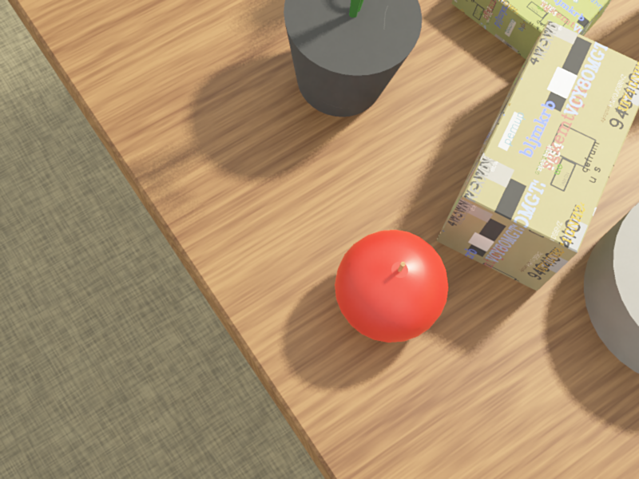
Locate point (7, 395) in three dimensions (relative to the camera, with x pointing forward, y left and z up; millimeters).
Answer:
(1151, 392, -196)

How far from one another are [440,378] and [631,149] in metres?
0.21

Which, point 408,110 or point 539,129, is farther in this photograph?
point 408,110

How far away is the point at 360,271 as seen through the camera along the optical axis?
1.654 ft

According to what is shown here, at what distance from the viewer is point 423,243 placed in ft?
1.70

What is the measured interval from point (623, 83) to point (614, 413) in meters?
0.20

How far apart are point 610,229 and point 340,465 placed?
8.62 inches

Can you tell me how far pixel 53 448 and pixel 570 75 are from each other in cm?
84.2

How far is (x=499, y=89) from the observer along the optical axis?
24.20 inches

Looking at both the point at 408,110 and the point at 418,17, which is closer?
the point at 418,17

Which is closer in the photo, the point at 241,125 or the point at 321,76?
the point at 321,76

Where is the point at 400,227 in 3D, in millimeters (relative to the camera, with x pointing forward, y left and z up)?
(574, -51, 8)

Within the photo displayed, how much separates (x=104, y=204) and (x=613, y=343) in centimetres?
85.1

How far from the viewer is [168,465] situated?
1.14 m

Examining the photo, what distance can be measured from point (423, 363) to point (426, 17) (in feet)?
0.79

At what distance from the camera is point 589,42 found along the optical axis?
1.792 ft

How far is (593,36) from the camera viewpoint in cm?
63.6

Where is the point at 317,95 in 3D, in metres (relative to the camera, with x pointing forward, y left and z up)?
(0.572, 0.001, 0.090)

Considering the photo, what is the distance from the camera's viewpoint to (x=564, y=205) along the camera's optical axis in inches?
19.98

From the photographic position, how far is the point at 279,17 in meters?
0.62

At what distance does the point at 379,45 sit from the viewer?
532 millimetres
